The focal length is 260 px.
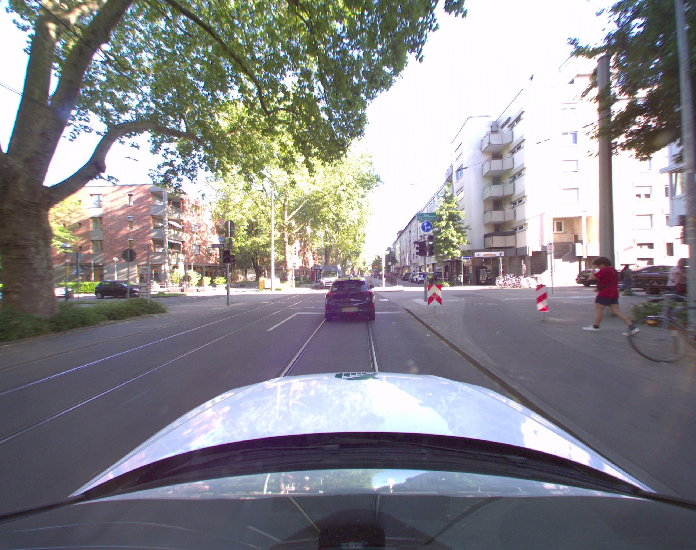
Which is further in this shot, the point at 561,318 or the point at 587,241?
the point at 587,241

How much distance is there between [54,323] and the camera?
7348 mm

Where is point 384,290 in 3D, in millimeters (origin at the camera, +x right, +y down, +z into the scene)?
(2693, 1430, 22136)

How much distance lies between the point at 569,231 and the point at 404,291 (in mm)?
19448

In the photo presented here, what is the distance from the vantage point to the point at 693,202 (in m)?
6.11

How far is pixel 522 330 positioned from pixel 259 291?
2498cm

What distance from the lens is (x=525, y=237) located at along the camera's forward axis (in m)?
25.4

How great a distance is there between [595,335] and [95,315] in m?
14.3

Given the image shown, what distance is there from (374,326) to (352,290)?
1.35 metres

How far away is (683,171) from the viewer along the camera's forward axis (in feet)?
17.2

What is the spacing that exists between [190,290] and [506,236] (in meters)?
33.6

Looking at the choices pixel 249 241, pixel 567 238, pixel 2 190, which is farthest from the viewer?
pixel 249 241

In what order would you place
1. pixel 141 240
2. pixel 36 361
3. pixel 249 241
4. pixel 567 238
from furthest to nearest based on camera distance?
pixel 249 241, pixel 141 240, pixel 567 238, pixel 36 361

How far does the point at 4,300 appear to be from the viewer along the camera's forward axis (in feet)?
22.3

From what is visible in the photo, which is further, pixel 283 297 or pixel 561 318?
pixel 283 297

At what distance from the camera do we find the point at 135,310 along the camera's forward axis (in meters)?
10.2

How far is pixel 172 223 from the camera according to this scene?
34902 mm

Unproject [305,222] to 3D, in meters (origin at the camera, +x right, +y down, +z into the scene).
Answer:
(-5.55, -5.97, 30.90)

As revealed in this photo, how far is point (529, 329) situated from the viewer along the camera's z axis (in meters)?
6.21

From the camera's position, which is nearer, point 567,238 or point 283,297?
point 283,297

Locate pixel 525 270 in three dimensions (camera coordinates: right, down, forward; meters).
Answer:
(17.63, -0.36, 26.56)

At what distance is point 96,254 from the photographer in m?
33.9

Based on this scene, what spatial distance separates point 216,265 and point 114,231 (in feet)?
45.2
